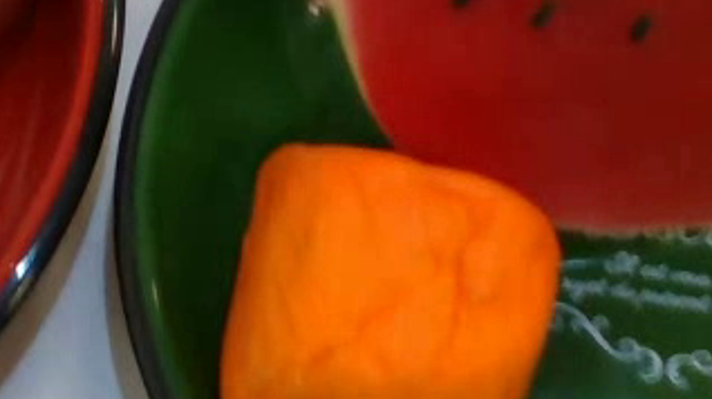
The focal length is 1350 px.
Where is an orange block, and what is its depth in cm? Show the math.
Position in the image: (386, 312)
Opposite edges: (235, 281), (543, 351)
Size in pixels = √((543 − 235)² + (351 − 281)²) = 316 px
True size ≈ 5.7 cm
Distance = focal length × true size / size in pixels = 1350 × 5.7 / 316 = 24.4 cm
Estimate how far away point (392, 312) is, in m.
0.233
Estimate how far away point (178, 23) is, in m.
0.282
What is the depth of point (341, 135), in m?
0.304
